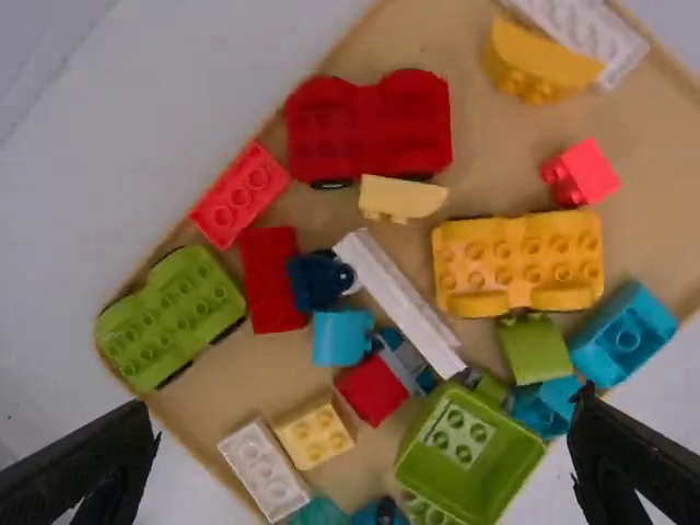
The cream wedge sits 16 cm from the gripper's fingertips.
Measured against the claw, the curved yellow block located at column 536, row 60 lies right.
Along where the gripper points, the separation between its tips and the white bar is 13 cm.
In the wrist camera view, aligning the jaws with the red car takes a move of 1 cm to the right and 4 cm up.
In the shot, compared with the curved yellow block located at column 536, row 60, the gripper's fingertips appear lower.
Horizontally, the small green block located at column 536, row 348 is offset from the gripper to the right.
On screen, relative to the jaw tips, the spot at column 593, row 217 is higher.
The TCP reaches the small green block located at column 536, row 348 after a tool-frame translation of 10 cm to the right, 8 cm down and 13 cm forward.
